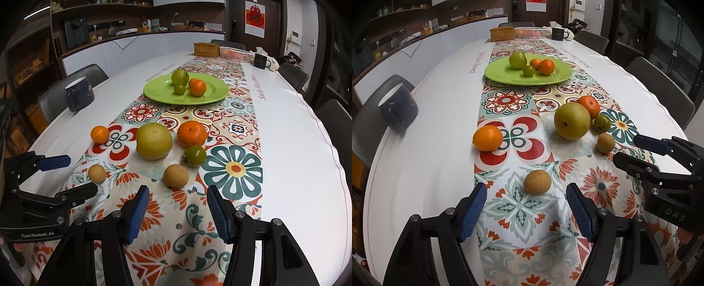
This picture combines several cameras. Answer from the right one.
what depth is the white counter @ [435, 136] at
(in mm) 191 mm
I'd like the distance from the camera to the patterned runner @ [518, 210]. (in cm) 13.0 cm
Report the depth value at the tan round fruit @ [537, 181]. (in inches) 4.9 in
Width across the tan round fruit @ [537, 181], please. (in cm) 2.8 cm
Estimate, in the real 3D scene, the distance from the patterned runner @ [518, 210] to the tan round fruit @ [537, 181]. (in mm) 38 mm
